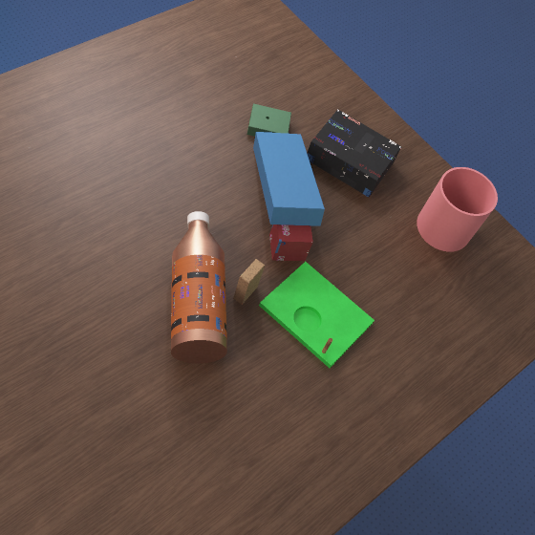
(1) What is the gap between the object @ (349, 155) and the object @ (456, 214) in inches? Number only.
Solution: 3.0
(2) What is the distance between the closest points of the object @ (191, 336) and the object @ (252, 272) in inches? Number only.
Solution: 0.6
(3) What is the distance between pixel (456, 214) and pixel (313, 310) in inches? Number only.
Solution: 9.5
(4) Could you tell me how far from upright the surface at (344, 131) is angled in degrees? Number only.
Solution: 90
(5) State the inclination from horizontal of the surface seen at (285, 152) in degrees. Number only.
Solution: 17
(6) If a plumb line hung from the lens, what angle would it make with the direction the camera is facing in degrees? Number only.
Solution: 33
